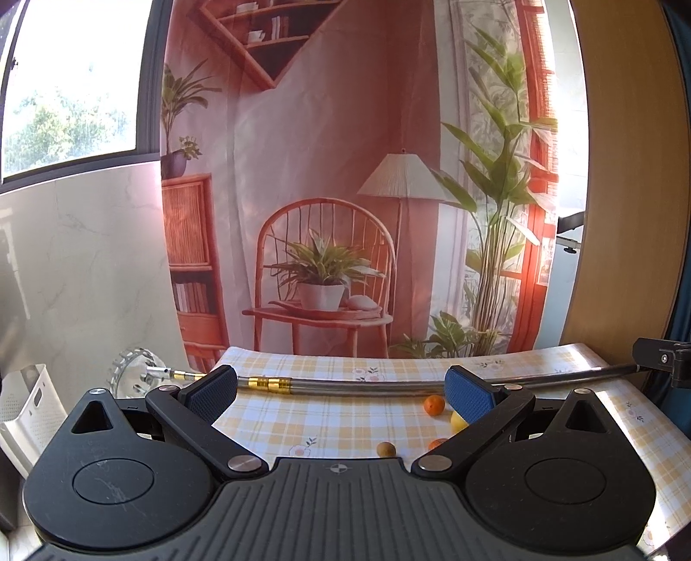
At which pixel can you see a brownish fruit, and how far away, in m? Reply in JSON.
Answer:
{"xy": [385, 449], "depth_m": 0.415}

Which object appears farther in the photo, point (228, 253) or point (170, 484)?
point (228, 253)

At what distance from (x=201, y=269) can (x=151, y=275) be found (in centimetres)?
35.6

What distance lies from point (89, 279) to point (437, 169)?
1268 mm

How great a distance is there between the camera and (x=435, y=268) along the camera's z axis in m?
0.900

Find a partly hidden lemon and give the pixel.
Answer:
(457,420)

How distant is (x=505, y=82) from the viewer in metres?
0.684

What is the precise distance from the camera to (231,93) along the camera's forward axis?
0.775 metres

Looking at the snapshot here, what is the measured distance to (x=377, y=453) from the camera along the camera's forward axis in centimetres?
42.8

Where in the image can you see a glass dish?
[133, 374]

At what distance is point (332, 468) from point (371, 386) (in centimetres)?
51.0

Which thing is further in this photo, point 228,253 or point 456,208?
point 228,253

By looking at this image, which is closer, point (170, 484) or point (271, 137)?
point (170, 484)

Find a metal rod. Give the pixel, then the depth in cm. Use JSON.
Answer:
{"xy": [354, 383], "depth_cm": 55.4}

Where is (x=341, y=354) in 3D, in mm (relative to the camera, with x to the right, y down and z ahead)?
(6, 201, 1018)

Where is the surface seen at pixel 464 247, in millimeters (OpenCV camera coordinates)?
(351, -127, 865)

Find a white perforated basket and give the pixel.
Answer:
[26,410]

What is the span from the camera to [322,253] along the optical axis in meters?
0.916

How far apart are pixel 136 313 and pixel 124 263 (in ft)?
0.689

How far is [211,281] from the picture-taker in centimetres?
97.4

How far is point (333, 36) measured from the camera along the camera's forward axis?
693 mm

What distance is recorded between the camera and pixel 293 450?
43.4 cm
